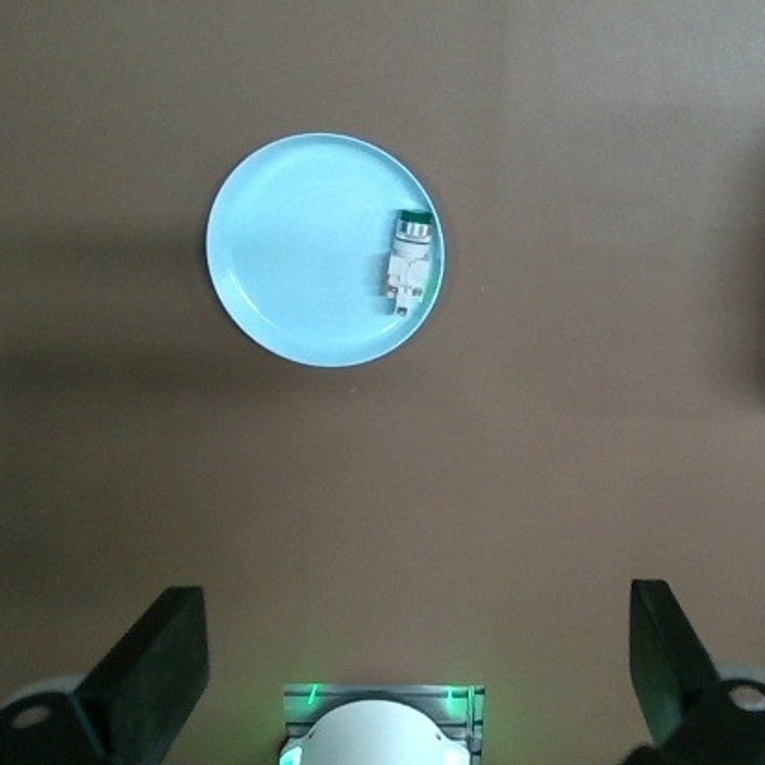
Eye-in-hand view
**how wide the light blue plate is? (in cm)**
18

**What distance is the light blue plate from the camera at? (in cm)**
57

